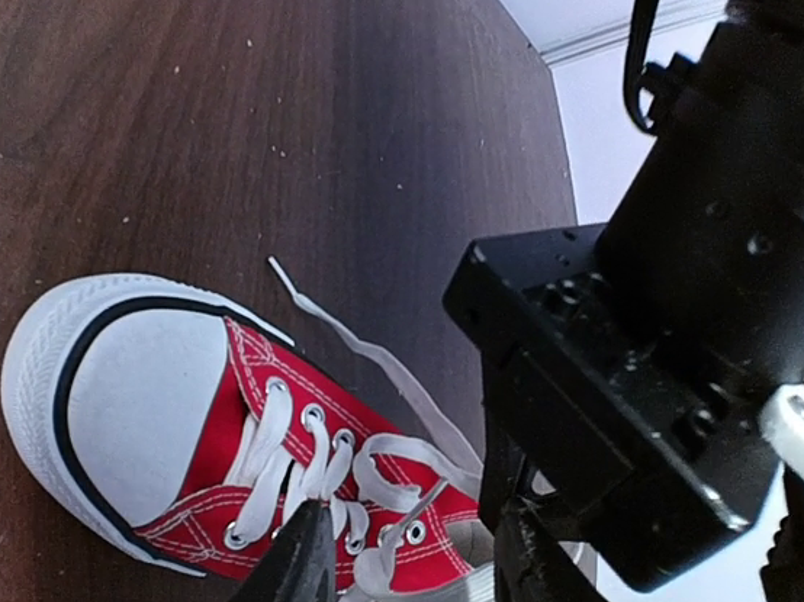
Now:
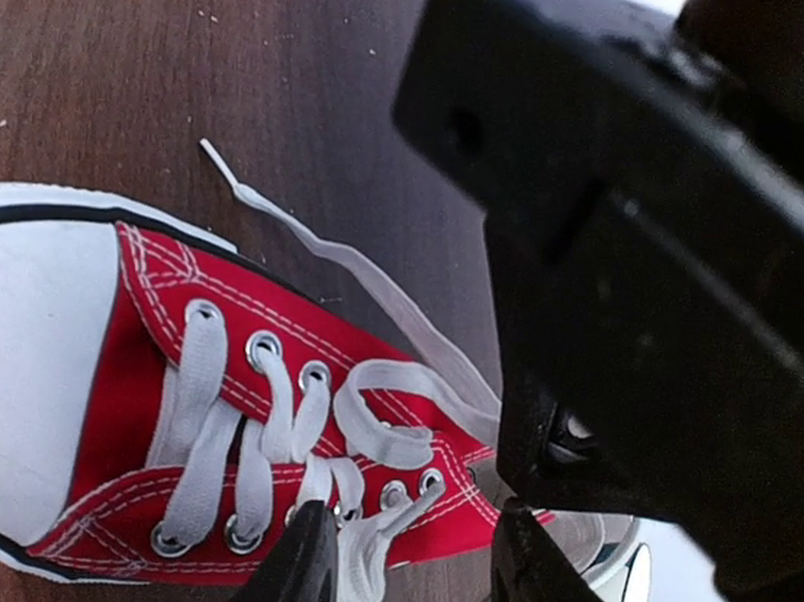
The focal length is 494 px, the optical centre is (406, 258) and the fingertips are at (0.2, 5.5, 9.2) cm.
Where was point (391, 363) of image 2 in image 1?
[396, 437]
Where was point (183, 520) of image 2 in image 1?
[246, 524]
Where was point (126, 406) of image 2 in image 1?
[220, 440]
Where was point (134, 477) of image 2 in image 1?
[221, 489]
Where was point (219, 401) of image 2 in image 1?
[281, 447]
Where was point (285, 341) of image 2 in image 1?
[327, 413]
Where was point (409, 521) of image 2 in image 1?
[398, 558]
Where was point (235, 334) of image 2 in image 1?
[296, 403]
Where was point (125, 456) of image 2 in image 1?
[214, 473]
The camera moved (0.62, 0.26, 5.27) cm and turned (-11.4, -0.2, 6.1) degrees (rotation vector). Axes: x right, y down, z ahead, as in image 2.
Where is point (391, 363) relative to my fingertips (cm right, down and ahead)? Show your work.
In image 1: (396, 437)
Lens distortion: too large to triangulate
Depth by eye: about 13.0 cm
Right of the camera = (x - centre x) * depth / focal length = (391 - 406) * 13.0 / 494 = -0.4 cm
Down from the camera = (y - centre y) * depth / focal length = (363 - 258) * 13.0 / 494 = 2.8 cm
From the fingertips = (right, down, depth) - fingertips = (-0.4, 2.8, 13.0) - (0.2, 5.5, 9.2) = (-0.6, -2.7, 3.8) cm
Is that point where the fingertips would close? no
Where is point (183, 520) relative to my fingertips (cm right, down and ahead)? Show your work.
In image 1: (246, 524)
Lens distortion: too large to triangulate
Depth by eye: about 8.0 cm
Right of the camera: about -4.3 cm
Down from the camera: about 5.1 cm
From the fingertips = (right, down, depth) - fingertips = (-4.3, 5.1, 8.0) - (0.2, 5.5, 9.2) = (-4.5, -0.4, -1.2) cm
Is that point where the fingertips would close? maybe
